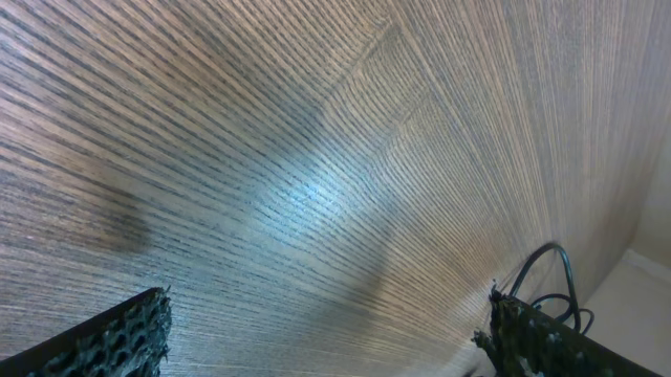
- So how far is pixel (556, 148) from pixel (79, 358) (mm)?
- 292 mm
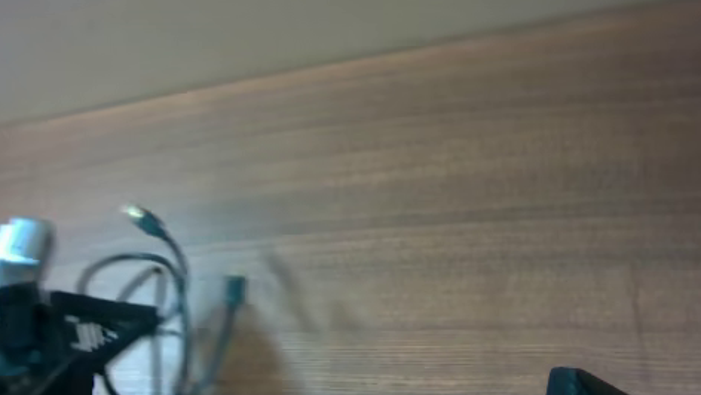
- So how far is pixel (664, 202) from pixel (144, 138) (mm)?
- 574 mm
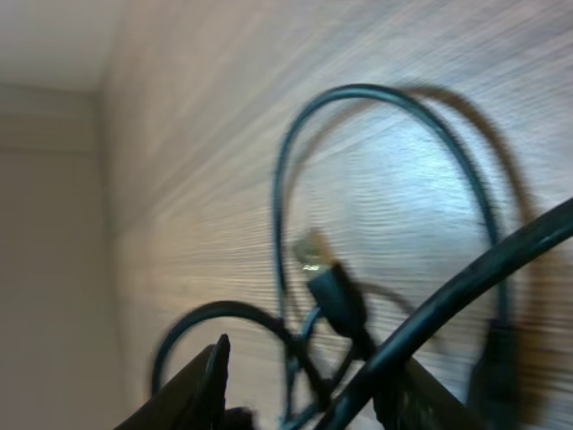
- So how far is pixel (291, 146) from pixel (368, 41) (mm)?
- 77 mm
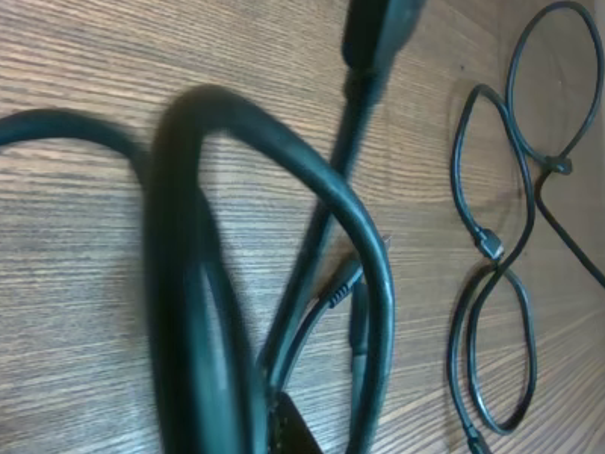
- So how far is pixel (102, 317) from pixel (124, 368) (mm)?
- 20 mm
